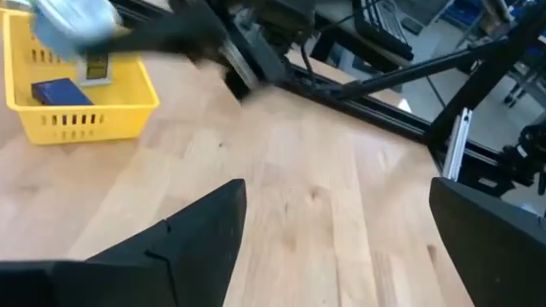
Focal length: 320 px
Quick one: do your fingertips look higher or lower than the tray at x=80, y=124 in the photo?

In the photo, the fingertips appear lower than the tray at x=80, y=124.

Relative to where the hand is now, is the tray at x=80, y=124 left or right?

From what I can see, left.

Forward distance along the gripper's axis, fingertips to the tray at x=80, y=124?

Around 17.8 cm forward.

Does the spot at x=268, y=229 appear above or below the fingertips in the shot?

In the shot, the spot at x=268, y=229 is below the fingertips.

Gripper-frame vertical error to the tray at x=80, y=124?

Move 3.6 cm down.

